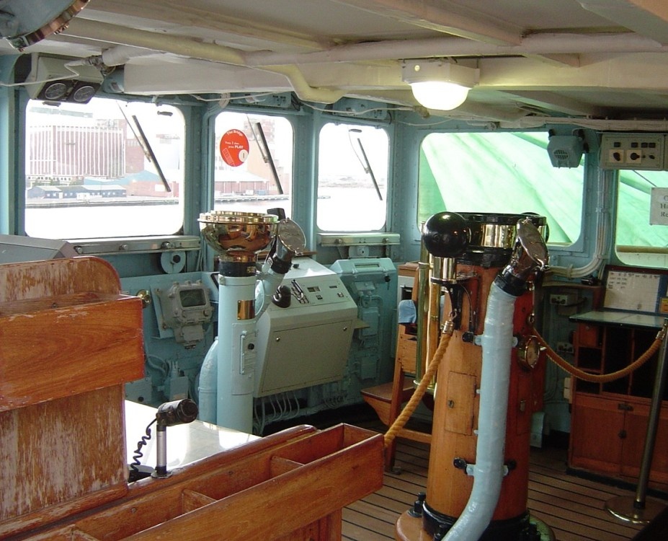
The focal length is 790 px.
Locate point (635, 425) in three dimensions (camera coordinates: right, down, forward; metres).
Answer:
(2.02, 1.04, 5.25)

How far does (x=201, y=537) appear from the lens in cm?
142

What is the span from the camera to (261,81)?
4.23 meters

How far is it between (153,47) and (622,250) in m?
4.26

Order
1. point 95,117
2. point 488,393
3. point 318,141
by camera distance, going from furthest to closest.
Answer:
point 318,141
point 95,117
point 488,393

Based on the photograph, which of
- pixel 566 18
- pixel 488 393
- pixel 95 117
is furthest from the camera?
pixel 95 117

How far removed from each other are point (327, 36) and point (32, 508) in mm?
2353

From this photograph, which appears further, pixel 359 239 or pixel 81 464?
pixel 359 239

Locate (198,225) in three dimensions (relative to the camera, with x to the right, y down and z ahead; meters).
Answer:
(-0.98, -0.32, 5.68)

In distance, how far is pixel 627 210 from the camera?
6.09 m

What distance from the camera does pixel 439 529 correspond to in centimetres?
384

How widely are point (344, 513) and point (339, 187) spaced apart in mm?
3035

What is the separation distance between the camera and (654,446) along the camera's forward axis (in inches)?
194

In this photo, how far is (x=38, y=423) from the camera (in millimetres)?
1479

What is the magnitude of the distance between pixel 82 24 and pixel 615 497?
4.19m

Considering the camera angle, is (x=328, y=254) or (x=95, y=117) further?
(x=328, y=254)

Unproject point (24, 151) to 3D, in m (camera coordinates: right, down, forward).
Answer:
(-1.84, -0.70, 4.66)

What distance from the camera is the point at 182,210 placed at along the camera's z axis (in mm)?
5621

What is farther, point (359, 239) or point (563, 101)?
point (359, 239)

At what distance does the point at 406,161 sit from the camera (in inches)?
284

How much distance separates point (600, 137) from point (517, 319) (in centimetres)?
280

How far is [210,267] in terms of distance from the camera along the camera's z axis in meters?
5.72

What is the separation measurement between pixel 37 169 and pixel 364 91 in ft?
6.64
